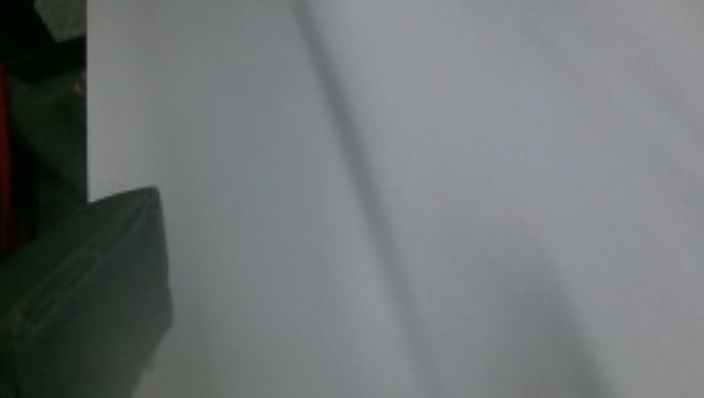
Q1. Could you check which is nearer to the camera, the spot at pixel [694, 49] or the spot at pixel [40, 46]?
A1. the spot at pixel [694, 49]

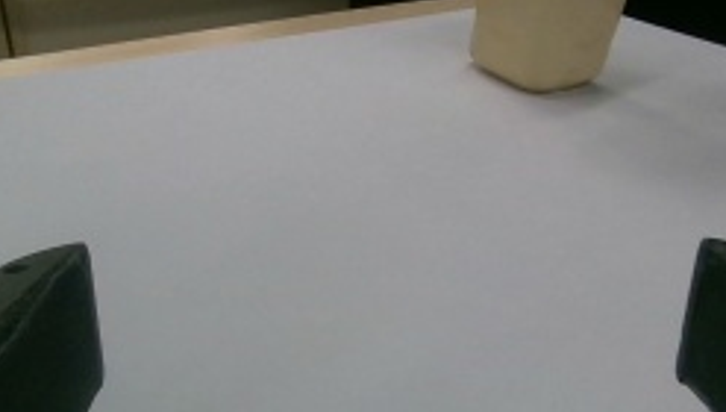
Q2. Could you check which is nearer to the camera, the spot at pixel [439, 242] or the spot at pixel [507, 336]?
A2. the spot at pixel [507, 336]

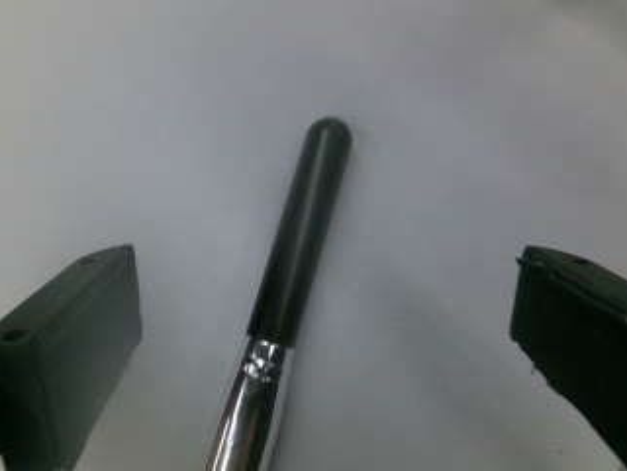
Q3. Could you check which is nearer to the camera, the spot at pixel [167, 83] or the spot at pixel [496, 397]?
A3. the spot at pixel [496, 397]

